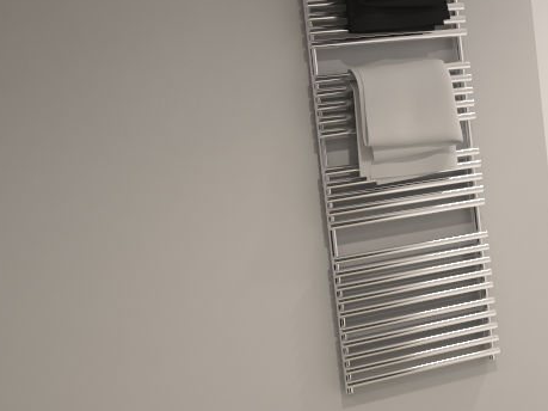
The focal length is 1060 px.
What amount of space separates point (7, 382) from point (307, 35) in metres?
1.11

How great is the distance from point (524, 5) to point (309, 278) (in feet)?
3.29

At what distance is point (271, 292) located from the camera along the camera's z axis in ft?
8.79

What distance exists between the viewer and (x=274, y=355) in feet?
8.82

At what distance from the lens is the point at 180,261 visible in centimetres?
258

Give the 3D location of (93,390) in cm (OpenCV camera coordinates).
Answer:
(-42, 43, 251)

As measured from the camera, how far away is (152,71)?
2533 millimetres

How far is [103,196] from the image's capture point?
2497mm

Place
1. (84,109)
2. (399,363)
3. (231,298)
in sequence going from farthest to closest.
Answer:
(399,363) > (231,298) > (84,109)

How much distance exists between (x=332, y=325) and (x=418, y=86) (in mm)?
657

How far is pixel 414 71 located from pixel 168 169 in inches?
27.5

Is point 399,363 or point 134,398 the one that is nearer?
point 134,398

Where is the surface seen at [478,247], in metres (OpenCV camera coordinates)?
(0.55, 0.11, 2.87)

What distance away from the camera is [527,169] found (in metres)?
2.98

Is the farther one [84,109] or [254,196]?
[254,196]

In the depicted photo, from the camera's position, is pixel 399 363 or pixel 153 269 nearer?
pixel 153 269

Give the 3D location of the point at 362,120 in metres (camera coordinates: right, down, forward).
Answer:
(0.22, -0.22, 2.67)

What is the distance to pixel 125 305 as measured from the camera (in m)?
2.53

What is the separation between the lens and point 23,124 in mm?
2416

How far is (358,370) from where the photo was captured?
274 centimetres

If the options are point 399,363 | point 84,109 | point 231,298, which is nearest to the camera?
point 84,109

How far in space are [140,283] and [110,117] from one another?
401 millimetres

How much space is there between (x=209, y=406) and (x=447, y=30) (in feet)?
3.80
